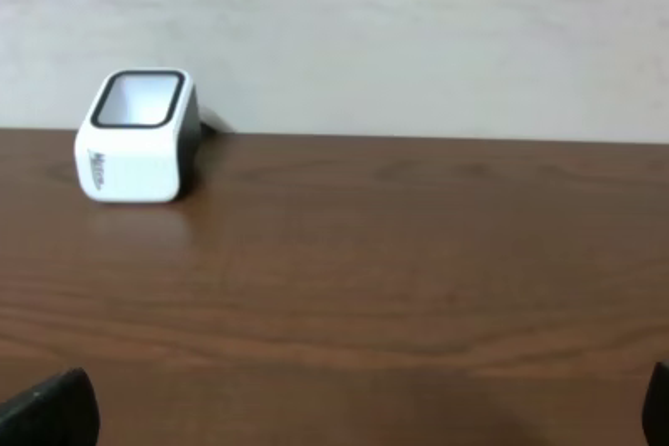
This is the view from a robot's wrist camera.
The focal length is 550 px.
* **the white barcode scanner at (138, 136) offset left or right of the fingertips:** 7.5 inches to the left
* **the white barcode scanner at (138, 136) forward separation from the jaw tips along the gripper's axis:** 14.5 inches
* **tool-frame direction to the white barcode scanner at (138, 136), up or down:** down
